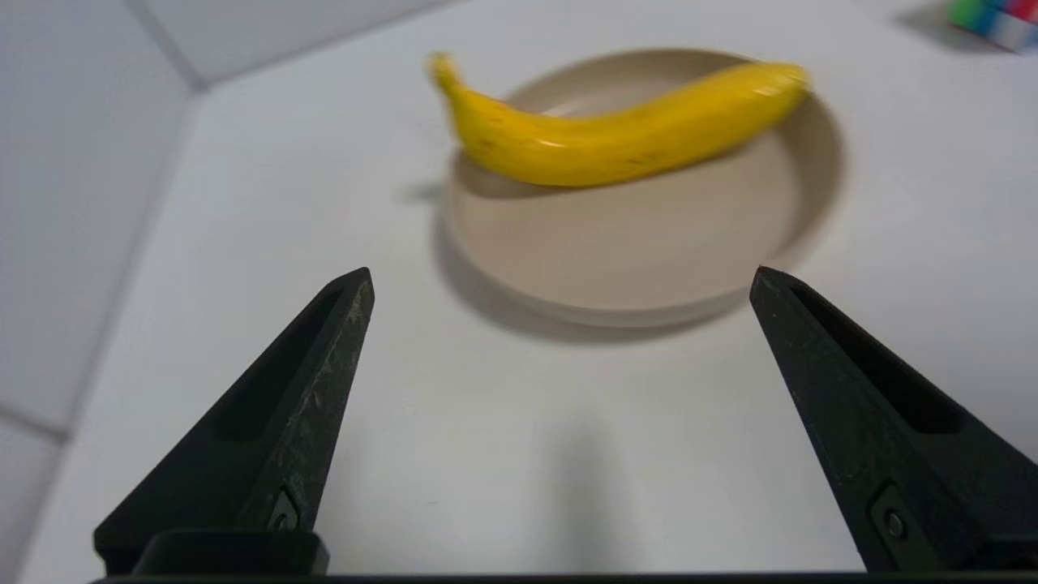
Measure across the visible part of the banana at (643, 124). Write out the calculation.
Physical span ≈ 17.3 cm
Edges: (451, 119), (769, 128)
Span in pixels = √((769 − 451)² + (128 − 119)²) = 318 px
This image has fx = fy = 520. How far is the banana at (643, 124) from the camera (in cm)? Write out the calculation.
Distance = focal length × physical span / span in pixels = 520 × 17.3 / 318 = 28.3 cm
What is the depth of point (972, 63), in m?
0.306
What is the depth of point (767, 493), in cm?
19.9
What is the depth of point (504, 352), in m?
0.264
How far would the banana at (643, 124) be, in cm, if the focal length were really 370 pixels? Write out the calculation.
Distance = focal length × physical span / span in pixels = 370 × 17.3 / 318 = 20.1 cm
